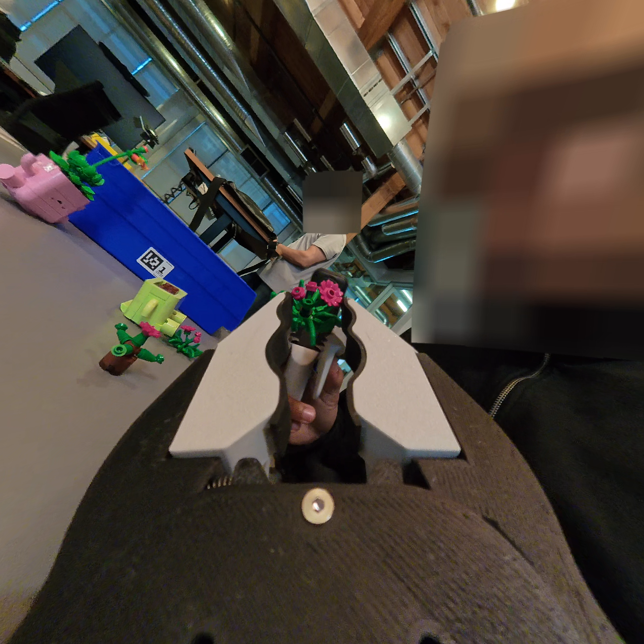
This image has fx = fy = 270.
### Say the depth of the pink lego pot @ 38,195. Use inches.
10.7

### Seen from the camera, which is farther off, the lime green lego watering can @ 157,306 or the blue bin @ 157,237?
blue bin

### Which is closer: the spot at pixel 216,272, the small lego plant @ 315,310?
small lego plant @ 315,310

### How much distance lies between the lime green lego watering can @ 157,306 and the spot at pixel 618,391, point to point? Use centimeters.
41.4

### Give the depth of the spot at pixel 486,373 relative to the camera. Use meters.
0.287

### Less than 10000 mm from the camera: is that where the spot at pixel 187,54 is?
yes

